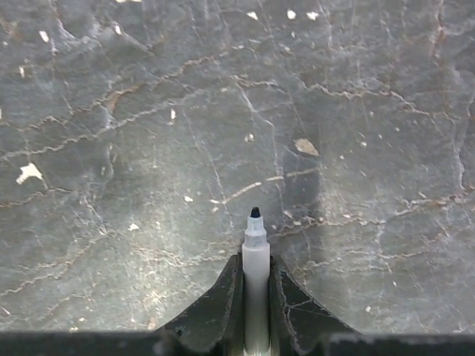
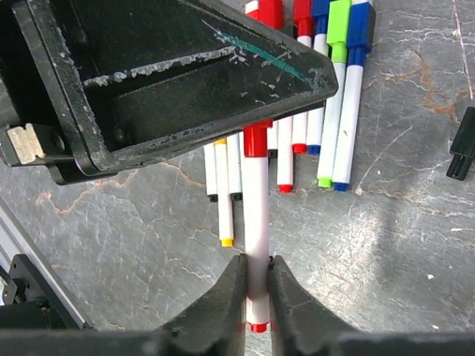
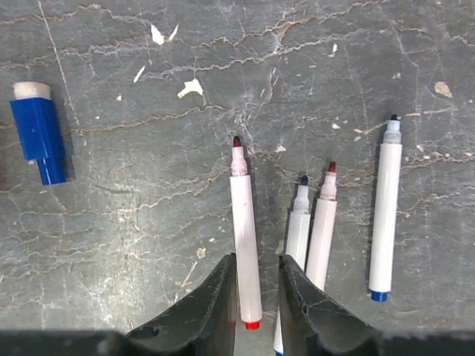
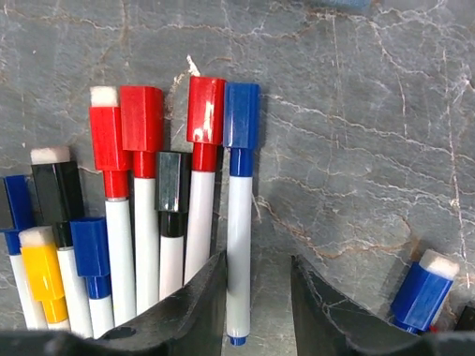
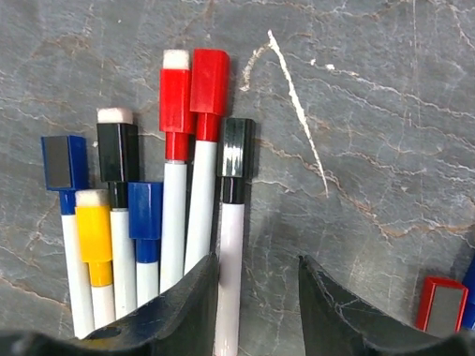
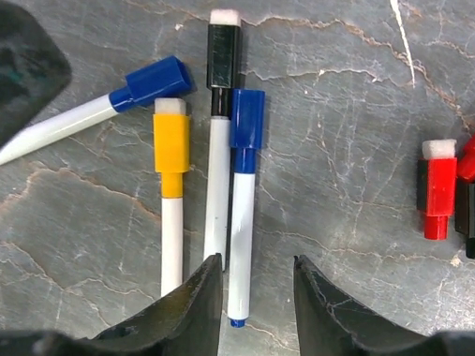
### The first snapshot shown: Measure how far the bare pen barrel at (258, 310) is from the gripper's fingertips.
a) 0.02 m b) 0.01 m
a)

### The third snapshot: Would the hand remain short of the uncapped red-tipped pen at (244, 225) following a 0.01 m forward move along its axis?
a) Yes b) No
a)

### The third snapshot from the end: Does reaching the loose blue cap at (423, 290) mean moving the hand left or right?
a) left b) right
b)

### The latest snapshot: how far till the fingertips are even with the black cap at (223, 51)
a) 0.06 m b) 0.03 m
a)

